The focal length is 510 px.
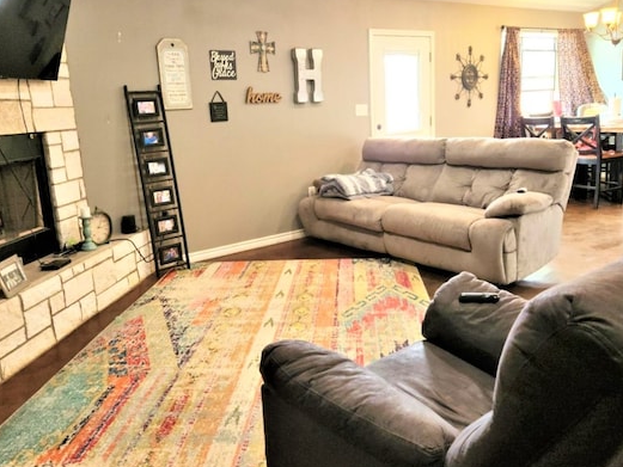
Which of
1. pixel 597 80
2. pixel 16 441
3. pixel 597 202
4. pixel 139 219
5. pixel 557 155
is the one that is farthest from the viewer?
pixel 597 80

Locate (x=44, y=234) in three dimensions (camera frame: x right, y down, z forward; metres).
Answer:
(-1.73, 0.01, 3.35)

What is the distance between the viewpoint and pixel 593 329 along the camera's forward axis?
25.7 inches

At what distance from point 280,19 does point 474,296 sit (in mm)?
3663

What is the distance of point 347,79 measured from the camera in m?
5.03

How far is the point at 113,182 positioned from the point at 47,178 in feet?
1.92

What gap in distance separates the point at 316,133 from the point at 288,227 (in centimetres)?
95

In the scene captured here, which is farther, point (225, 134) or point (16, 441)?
point (225, 134)

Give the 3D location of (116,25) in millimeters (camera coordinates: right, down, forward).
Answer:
(-1451, -1550, 3771)

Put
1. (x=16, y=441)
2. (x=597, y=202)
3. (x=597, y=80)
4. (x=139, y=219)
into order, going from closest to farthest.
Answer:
1. (x=16, y=441)
2. (x=139, y=219)
3. (x=597, y=202)
4. (x=597, y=80)

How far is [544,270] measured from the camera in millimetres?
3665

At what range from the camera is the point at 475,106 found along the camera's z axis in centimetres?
622

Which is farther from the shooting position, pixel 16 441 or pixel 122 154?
pixel 122 154

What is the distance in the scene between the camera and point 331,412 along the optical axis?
3.68ft

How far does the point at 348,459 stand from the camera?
112cm

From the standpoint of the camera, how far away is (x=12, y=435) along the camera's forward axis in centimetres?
207

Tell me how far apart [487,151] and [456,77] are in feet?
7.91

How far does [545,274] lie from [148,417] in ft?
9.12

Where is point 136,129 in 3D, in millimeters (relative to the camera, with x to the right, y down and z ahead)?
(-1327, -793, 3880)

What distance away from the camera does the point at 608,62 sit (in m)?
6.98

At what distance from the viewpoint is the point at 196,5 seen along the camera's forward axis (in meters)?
4.09

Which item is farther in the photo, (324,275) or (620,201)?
(620,201)

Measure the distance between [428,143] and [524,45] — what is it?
3415 millimetres
